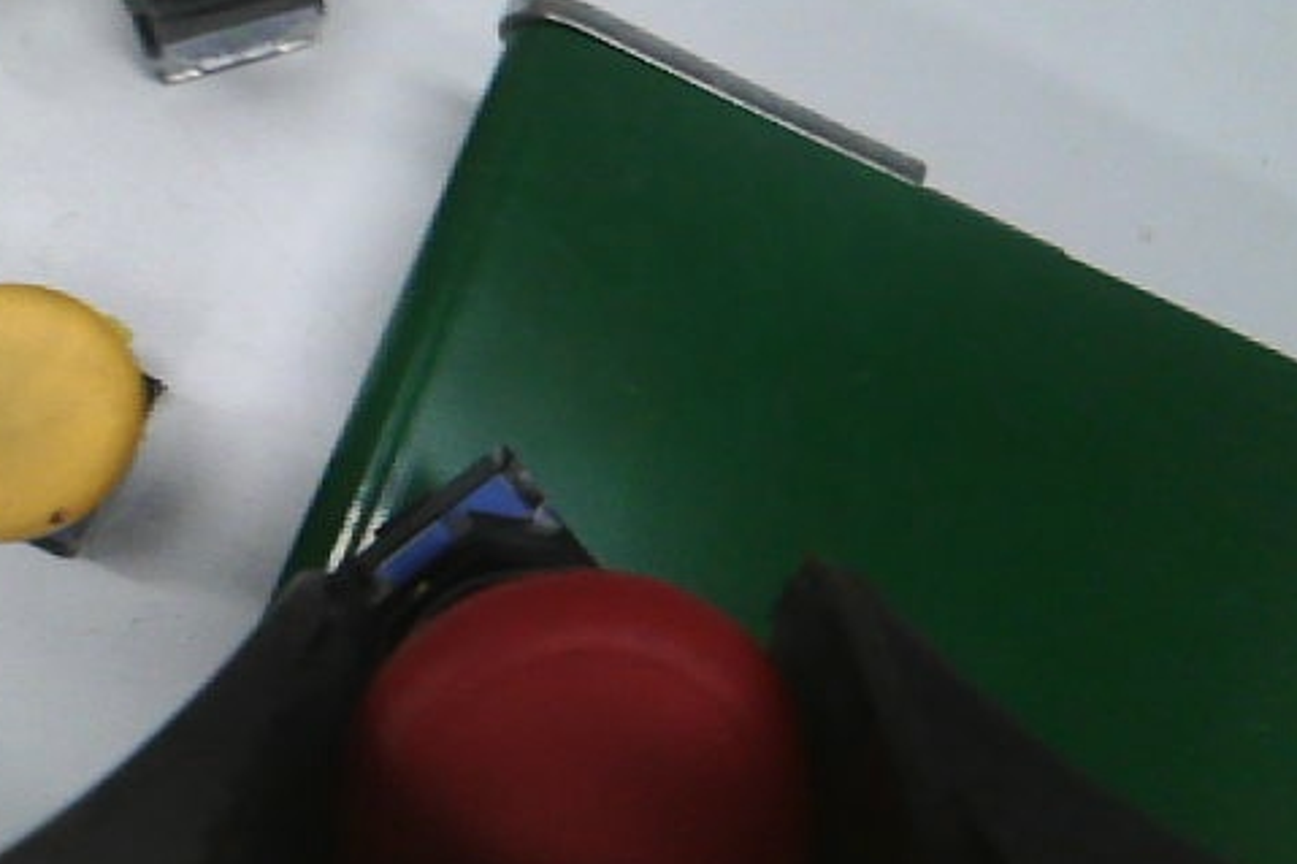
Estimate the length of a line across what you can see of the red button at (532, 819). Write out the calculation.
Physical span ≈ 3.5 cm
Edge pixels: (342, 819), (808, 819)
Apparent span = 808 − 342 = 466 px
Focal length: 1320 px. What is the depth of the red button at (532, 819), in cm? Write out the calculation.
Distance from the camera = focal length × physical span / apparent span = 1320 × 3.5 / 466 = 9.9 cm
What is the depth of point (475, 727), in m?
0.099
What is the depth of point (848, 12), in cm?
32.4
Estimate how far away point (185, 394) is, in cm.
27.3
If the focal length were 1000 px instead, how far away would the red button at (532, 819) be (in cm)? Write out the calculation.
Distance from the camera = focal length × physical span / apparent span = 1000 × 3.5 / 466 = 7.5 cm
